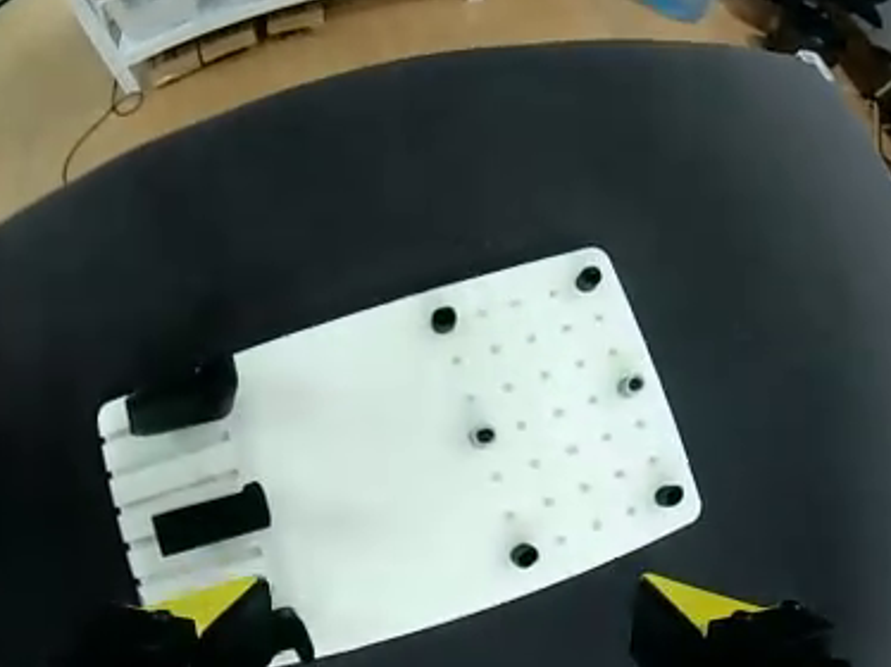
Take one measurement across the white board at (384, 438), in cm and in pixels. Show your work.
Actual size ≈ 15.5 cm
Opposite edges: (345, 320), (445, 620)
Size in the image = √((445 − 345)² + (620 − 320)²) = 316 px
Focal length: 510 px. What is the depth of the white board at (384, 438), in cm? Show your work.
Distance from the camera = focal length × actual size / size in the image = 510 × 15.5 / 316 = 25.0 cm
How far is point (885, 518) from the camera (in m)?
0.261
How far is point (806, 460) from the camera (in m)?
0.261
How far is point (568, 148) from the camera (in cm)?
28.0
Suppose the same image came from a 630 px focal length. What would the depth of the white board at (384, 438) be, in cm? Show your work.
Distance from the camera = focal length × actual size / size in the image = 630 × 15.5 / 316 = 30.9 cm
